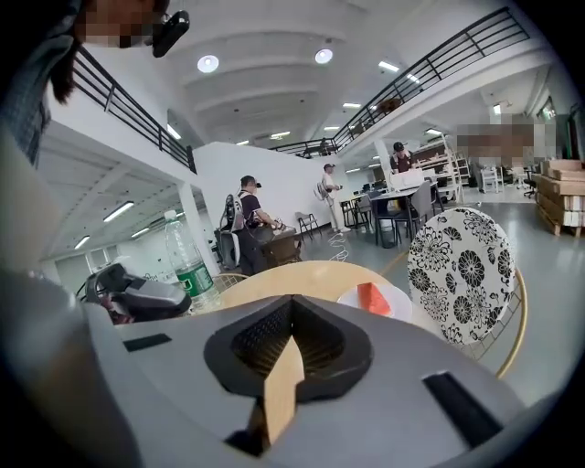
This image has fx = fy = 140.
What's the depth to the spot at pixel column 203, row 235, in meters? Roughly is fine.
about 2.86 meters
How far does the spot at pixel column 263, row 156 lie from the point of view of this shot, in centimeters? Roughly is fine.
about 371 centimeters
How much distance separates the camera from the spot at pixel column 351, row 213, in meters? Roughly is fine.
about 3.54 meters
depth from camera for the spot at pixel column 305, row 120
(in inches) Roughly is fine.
about 203 inches
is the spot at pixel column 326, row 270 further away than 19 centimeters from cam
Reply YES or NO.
YES
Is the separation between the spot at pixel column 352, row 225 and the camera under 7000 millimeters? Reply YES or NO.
YES
